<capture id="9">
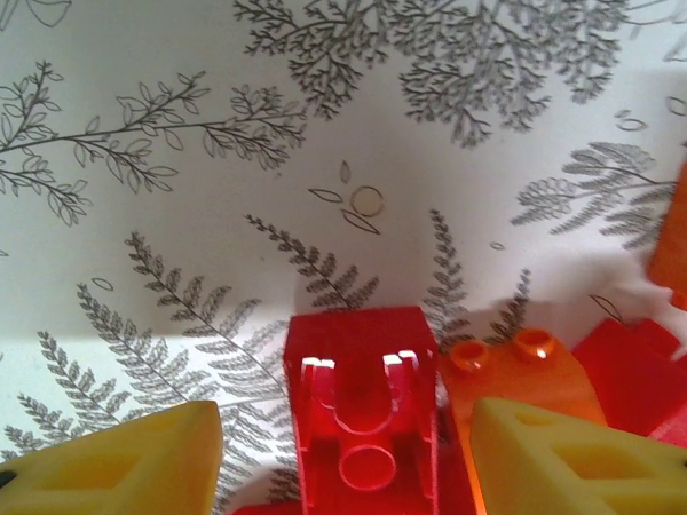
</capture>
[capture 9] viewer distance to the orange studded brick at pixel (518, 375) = 103 mm
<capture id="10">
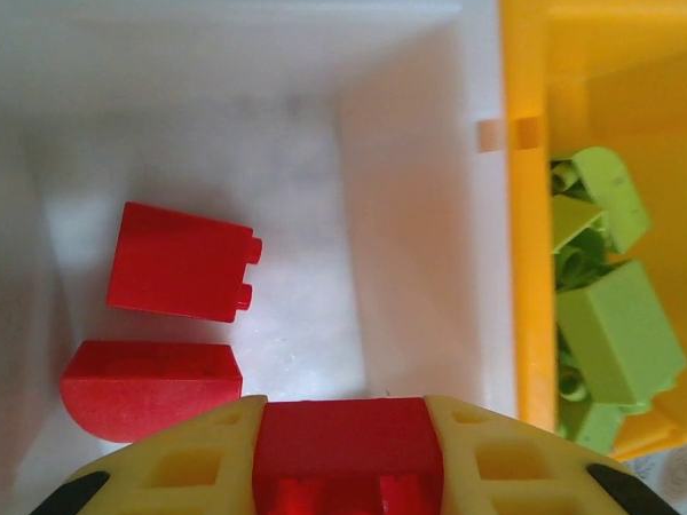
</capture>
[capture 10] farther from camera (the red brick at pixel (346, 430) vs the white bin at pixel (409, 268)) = The white bin
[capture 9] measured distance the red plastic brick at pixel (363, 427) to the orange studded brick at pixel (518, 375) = 37 mm
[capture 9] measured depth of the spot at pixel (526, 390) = 99 mm
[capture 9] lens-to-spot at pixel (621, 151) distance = 102 mm
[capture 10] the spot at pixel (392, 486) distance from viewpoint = 65 mm
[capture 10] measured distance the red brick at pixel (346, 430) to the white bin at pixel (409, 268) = 59 mm
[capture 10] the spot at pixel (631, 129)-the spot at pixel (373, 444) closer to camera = The spot at pixel (373, 444)
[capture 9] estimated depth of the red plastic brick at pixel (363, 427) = 98 mm
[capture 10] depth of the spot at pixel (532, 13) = 93 mm
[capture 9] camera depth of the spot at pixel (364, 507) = 105 mm
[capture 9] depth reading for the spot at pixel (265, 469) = 128 mm
